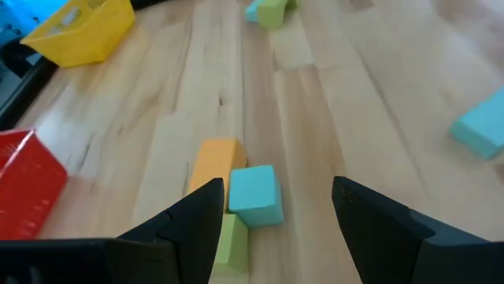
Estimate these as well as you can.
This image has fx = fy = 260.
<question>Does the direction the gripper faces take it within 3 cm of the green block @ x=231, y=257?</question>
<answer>no</answer>
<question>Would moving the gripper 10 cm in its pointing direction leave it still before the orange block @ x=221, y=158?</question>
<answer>no</answer>
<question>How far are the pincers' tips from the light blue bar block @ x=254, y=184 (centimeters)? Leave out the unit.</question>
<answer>5.5</answer>
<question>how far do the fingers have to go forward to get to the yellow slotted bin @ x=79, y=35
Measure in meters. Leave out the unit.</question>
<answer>0.291</answer>
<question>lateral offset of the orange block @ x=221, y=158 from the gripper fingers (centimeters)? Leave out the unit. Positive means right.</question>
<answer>-3.4</answer>
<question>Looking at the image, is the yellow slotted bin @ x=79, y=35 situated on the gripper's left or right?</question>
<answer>left</answer>
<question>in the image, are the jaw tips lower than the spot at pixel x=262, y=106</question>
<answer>yes</answer>
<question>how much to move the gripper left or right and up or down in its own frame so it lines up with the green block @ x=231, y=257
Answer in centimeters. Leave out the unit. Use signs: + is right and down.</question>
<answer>[-2.3, 5.4]</answer>
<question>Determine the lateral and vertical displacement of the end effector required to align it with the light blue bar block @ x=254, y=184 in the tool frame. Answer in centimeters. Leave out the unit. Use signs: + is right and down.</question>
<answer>[-1.0, 2.4]</answer>
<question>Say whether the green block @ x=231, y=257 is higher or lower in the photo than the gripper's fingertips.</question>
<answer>lower</answer>
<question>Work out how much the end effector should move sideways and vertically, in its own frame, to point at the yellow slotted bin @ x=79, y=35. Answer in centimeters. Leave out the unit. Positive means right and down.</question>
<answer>[-25.9, -7.9]</answer>
